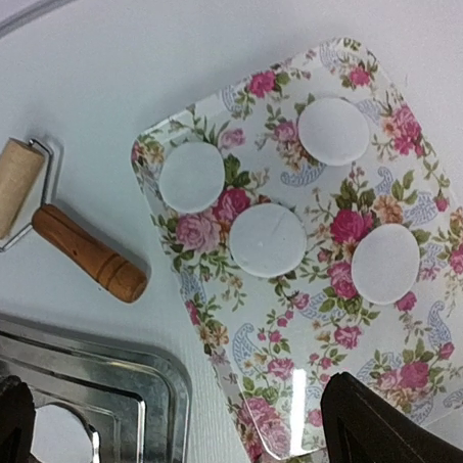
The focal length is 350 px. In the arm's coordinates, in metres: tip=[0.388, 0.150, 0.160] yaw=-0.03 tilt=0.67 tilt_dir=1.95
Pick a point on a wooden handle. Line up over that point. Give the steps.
Wooden handle: at (123, 280)
Going straight down, the gripper lands at: (250, 322)
Gap right in the image ≈ -0.090 m
Gap up in the image ≈ 0.031 m
Image right, in the arm's axes = (cos(yaw), sin(yaw)) = (cos(-0.03), sin(-0.03)) = (1.000, -0.030)
Image up, in the arm's axes = (-sin(yaw), cos(yaw)) = (0.030, 1.000)
Move = gap right * image right + gap up * image up = -0.090 * (1.000, -0.030) + 0.031 * (0.030, 1.000) = (-0.089, 0.034) m
New position = tip + move = (0.388, 0.150) + (-0.089, 0.034) = (0.299, 0.184) m
Distance to move = sqrt((-0.089)^2 + 0.034^2) = 0.095 m
Already lined up (within 0.02 m)? 0.095 >= 0.02, so no
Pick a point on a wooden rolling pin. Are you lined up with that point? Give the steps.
Wooden rolling pin: at (18, 166)
Going straight down, the gripper lands at: (250, 322)
Gap right in the image ≈ -0.198 m
Gap up in the image ≈ 0.130 m
Image right, in the arm's axes = (cos(yaw), sin(yaw)) = (cos(-0.03), sin(-0.03)) = (1.000, -0.030)
Image up, in the arm's axes = (-sin(yaw), cos(yaw)) = (0.030, 1.000)
Move = gap right * image right + gap up * image up = -0.198 * (1.000, -0.030) + 0.130 * (0.030, 1.000) = (-0.194, 0.136) m
New position = tip + move = (0.388, 0.150) + (-0.194, 0.136) = (0.194, 0.286) m
Distance to move = sqrt((-0.194)^2 + 0.136^2) = 0.237 m
Lined up (within 0.02 m)? 0.237 >= 0.02, so no
